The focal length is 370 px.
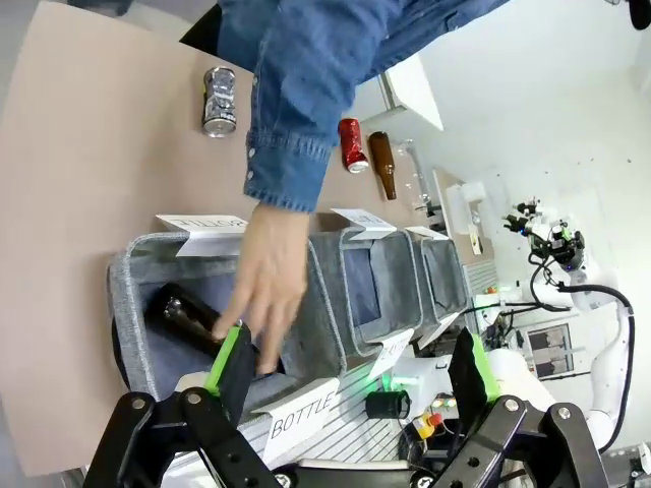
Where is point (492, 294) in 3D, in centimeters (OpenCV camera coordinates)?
(100.4, 27.0, 205.8)

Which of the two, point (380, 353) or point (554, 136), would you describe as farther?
point (554, 136)

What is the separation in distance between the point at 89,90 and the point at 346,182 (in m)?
0.595

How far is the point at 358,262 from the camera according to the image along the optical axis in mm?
800

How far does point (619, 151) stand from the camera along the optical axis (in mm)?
2600

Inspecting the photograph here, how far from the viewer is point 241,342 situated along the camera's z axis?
0.136 m

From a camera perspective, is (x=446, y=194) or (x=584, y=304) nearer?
(x=584, y=304)

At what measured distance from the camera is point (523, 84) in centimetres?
289.0

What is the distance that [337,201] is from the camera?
80.3cm

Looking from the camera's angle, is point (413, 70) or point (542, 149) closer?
point (413, 70)

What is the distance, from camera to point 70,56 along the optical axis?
0.367 m

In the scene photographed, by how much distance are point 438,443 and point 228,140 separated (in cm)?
118.3

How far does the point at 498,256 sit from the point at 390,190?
8.974ft

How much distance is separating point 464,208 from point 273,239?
7.078 ft

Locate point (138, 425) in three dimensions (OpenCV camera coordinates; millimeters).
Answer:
(-53, 50, 86)

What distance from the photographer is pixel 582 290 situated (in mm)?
826

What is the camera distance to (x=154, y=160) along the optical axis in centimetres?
46.2
